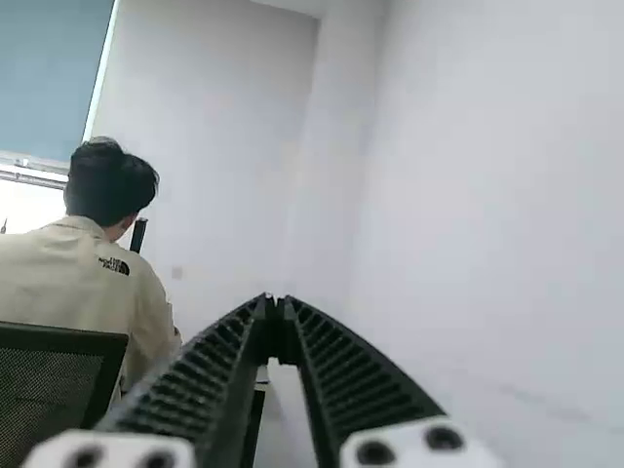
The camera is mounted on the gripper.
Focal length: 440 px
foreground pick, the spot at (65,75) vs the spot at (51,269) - The spot at (51,269).
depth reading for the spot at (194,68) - 7 ft.
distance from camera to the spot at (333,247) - 6 ft.
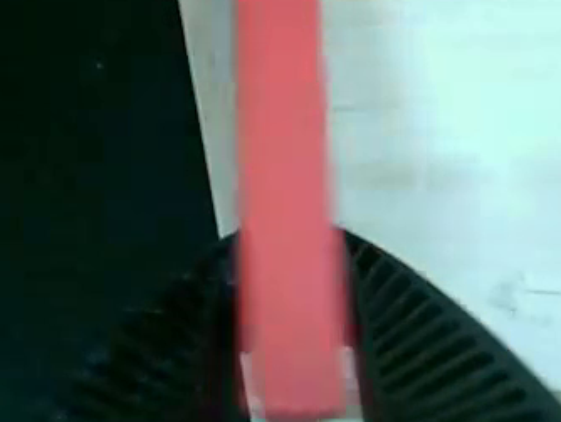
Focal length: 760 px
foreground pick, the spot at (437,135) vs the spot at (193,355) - The spot at (193,355).
